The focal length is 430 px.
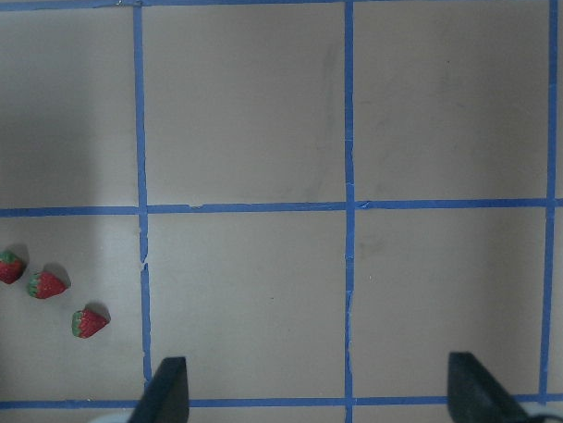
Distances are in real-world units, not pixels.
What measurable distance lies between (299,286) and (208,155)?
0.621 feet

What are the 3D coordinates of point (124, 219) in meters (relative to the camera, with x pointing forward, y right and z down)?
(0.508, -0.186, 0.010)

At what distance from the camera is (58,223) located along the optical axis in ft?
1.669

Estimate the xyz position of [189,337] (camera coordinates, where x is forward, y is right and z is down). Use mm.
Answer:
(520, -111, 152)

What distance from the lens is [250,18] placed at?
491 millimetres

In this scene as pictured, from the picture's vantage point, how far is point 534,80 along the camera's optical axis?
0.496m

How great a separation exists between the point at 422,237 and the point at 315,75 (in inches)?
8.97

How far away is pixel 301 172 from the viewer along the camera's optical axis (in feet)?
1.657

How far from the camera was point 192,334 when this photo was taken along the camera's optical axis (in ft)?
1.705

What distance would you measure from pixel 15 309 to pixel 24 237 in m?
0.089

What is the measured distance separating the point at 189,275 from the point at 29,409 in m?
0.261

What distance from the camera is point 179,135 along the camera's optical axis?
1.644 ft

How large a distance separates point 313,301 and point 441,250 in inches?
6.46

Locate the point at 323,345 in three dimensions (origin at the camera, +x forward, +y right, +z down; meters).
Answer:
(0.521, 0.050, 0.163)

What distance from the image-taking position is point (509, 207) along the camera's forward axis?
508 mm

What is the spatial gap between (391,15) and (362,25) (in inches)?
1.37

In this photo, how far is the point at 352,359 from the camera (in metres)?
0.522

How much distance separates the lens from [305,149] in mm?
503
